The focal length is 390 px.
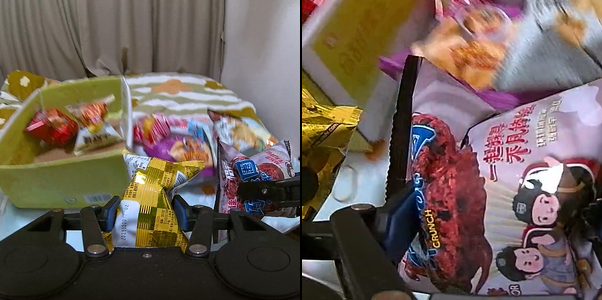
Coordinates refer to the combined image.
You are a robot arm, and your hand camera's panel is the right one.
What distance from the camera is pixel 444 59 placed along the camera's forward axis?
24.8 cm

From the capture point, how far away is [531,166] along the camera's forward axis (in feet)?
0.36

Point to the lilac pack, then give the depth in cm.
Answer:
(497, 192), 11.3 cm

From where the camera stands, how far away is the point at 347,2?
0.27 metres

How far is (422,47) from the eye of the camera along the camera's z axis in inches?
10.13

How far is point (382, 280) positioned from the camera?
0.221 ft

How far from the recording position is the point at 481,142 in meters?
0.12

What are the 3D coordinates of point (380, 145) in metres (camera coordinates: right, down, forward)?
(-0.062, -0.003, 0.334)

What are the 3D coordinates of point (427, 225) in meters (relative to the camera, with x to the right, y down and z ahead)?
(-0.008, 0.023, 0.118)

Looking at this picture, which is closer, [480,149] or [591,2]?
[480,149]

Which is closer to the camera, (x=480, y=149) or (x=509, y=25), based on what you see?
(x=480, y=149)

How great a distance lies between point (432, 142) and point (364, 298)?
0.233 ft

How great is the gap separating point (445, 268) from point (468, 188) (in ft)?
0.09

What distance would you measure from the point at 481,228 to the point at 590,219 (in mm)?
32

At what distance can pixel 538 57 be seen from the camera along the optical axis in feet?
0.67

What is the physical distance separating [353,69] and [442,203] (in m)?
0.20

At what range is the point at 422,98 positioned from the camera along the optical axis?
13.4 centimetres

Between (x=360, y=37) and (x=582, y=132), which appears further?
(x=360, y=37)
